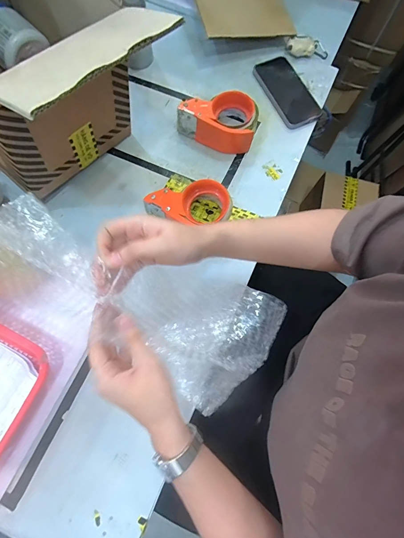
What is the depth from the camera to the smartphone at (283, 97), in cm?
63.5
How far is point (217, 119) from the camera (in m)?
0.56
